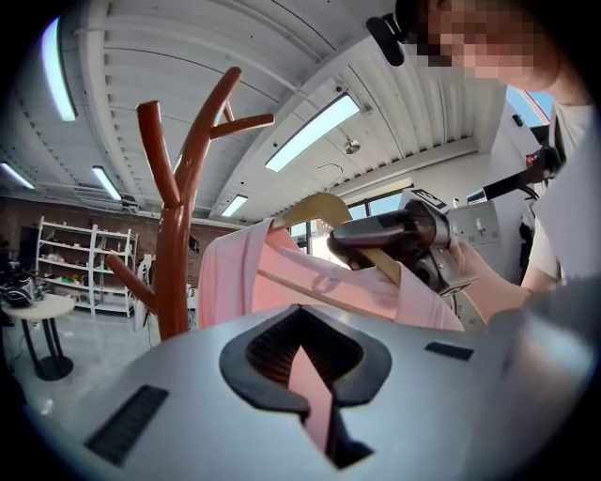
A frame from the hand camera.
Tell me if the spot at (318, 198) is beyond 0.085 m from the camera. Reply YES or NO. YES
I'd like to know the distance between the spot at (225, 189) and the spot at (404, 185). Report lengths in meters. That's roughly 3.3 m.
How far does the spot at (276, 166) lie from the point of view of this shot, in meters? That's 1.7 m.
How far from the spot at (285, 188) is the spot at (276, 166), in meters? Somewhere around 1.3 m.
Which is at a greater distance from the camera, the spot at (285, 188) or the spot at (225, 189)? The spot at (285, 188) is deeper.
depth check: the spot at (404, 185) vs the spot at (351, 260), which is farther That would be the spot at (404, 185).
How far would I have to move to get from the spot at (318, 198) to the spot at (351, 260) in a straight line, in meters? Estimated: 0.1 m.
